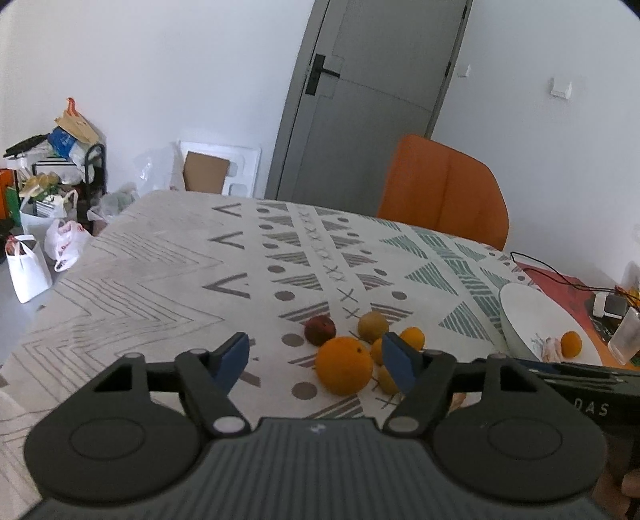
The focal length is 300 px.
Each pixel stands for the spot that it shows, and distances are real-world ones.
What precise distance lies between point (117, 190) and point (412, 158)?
157.1 cm

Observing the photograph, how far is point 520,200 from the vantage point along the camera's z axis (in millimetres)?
994

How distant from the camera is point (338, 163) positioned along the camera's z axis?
1.635 m

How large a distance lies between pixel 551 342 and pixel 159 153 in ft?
5.317

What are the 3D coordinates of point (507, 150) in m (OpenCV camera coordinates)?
(0.842, -0.517, 1.046)

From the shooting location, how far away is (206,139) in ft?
4.668

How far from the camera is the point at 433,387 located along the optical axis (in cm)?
7.5

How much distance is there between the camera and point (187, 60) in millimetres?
1147

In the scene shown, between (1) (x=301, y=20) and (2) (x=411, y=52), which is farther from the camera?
(2) (x=411, y=52)

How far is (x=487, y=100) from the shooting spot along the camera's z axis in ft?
3.740

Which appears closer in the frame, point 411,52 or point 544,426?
point 544,426

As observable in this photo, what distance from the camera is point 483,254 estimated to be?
52.2 cm

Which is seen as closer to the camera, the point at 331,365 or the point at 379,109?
the point at 331,365

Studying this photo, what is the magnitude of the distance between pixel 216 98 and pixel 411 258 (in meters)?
1.409

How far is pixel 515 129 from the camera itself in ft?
3.233

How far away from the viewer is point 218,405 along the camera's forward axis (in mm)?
66

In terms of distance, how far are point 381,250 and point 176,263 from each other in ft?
0.873

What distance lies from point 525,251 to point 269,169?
134.1cm

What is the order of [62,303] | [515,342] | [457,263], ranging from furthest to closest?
1. [457,263]
2. [515,342]
3. [62,303]

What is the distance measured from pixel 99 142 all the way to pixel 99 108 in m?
0.203

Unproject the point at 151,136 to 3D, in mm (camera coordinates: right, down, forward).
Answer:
(-906, -716, 1332)

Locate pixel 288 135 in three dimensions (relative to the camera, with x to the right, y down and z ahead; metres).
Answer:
(-0.156, -0.713, 1.493)

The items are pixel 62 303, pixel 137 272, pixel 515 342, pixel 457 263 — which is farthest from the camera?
pixel 457 263
